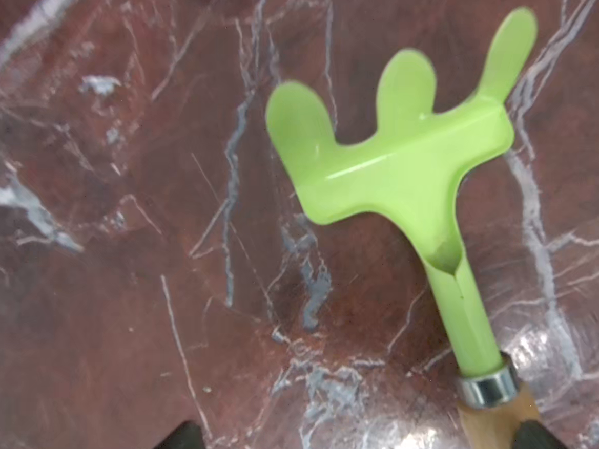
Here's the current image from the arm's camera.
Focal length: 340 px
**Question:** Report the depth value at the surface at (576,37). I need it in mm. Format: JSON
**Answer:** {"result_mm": 103}

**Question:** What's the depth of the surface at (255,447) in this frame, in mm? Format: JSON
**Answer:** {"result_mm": 132}

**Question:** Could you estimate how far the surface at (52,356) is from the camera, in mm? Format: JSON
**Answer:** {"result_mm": 155}

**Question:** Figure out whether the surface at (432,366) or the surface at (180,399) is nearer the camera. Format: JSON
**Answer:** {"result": "surface at (432,366)"}

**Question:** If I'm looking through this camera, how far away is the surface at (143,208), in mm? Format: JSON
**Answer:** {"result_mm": 144}

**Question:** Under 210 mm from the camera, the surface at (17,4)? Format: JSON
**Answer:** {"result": true}

